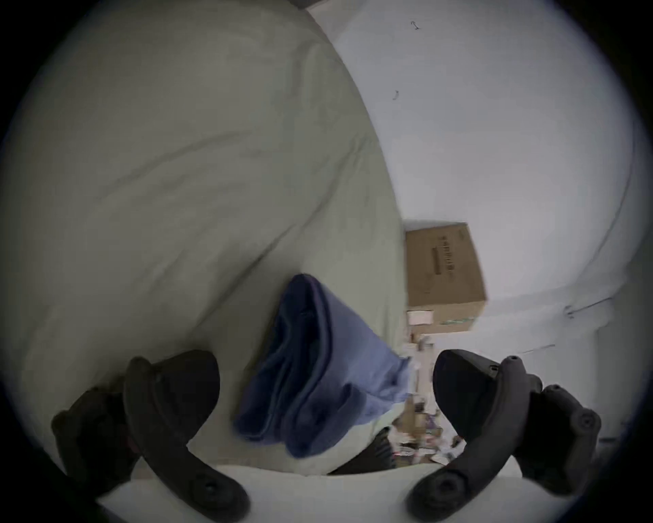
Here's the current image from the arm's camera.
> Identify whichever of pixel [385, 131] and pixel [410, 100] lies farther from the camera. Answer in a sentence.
Of pixel [385, 131] and pixel [410, 100], the more remote from the camera is pixel [385, 131].
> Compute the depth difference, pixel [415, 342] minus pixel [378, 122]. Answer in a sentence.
The range offset of pixel [415, 342] beyond pixel [378, 122] is 24.7 inches.
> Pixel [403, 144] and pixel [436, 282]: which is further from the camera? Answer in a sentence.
Between pixel [403, 144] and pixel [436, 282], the greater distance from the camera belongs to pixel [436, 282].
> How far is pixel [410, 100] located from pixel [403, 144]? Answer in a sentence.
The straight-line distance between pixel [410, 100] and pixel [403, 144] is 9.7 inches.
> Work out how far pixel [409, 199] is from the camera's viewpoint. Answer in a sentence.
Pixel [409, 199] is at a depth of 44.2 inches.
